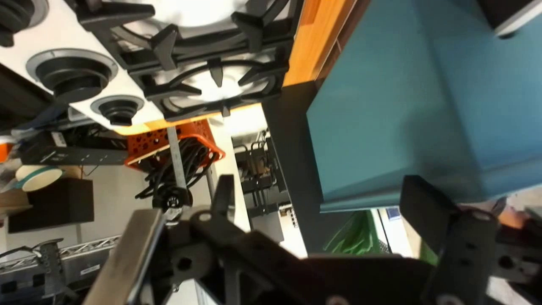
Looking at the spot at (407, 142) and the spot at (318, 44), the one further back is the spot at (318, 44).
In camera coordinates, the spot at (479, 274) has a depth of 7.6 cm.
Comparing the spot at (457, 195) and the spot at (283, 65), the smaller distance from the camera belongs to the spot at (457, 195).
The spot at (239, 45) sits 25.8 cm from the camera.
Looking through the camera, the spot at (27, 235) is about 127.1 cm away.
